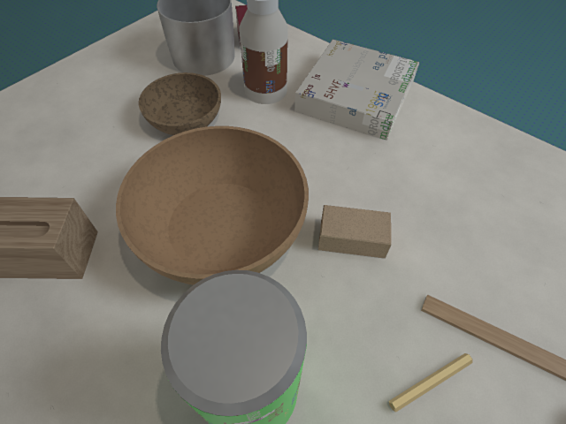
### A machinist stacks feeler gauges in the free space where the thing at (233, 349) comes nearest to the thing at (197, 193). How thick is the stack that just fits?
0.032 meters

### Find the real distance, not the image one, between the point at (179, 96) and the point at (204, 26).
0.080 meters

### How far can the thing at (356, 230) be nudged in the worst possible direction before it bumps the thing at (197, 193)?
0.017 meters

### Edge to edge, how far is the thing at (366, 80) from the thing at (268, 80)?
0.021 meters

